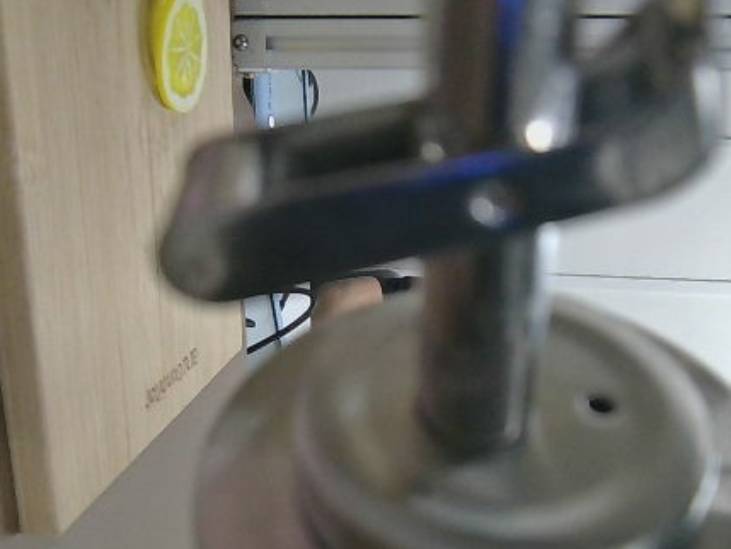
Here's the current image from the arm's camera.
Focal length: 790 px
Q: What depth does the camera see the point at (626, 382) at? Answer in metres. Just the number.
A: 0.111
Q: Q: distance between the point at (195, 225) and the point at (341, 403)? Answer in metres. Just the number.
A: 0.036
Q: Would you say the point at (282, 53) or the point at (471, 382) is farther from the camera?
A: point at (282, 53)
